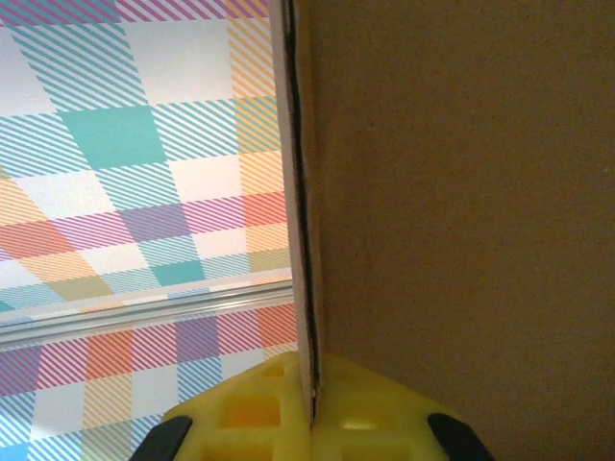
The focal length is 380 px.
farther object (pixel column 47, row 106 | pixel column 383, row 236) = pixel column 47, row 106
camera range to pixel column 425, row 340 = 0.14 m
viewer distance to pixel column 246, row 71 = 0.38 m
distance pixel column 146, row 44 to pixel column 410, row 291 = 0.33 m
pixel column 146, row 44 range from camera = 0.34 m
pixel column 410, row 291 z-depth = 0.13 m
